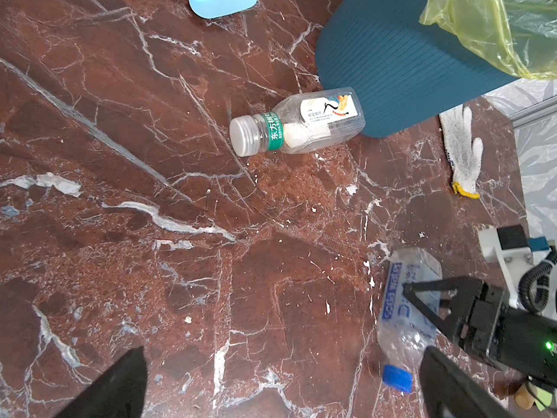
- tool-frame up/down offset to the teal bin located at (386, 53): 0.078 m up
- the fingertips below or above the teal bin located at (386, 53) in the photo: below
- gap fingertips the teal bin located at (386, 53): 0.347 m
